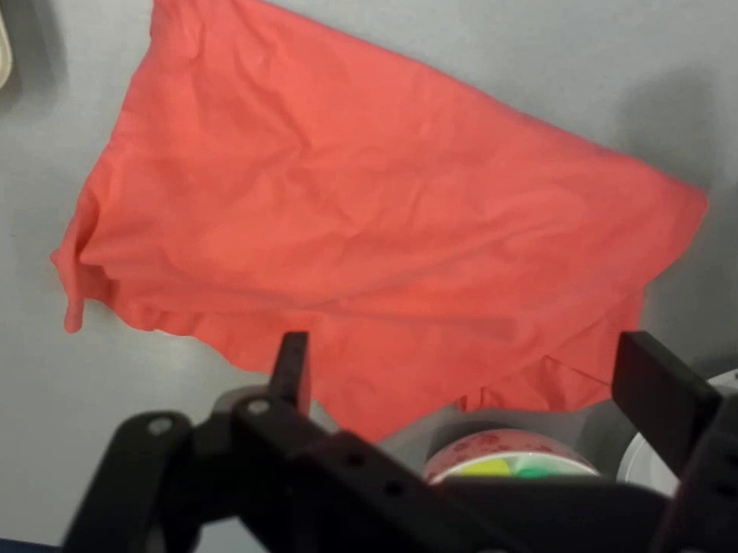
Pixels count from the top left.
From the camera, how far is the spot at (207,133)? Looks like 38.0 cm.
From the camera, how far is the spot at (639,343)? Looks like 14.8 cm.
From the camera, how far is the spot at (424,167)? Looks like 37.8 cm.
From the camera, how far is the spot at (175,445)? Looks like 10.2 cm.
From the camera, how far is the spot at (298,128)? Looks like 37.9 cm.
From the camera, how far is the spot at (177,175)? Looks like 38.6 cm.
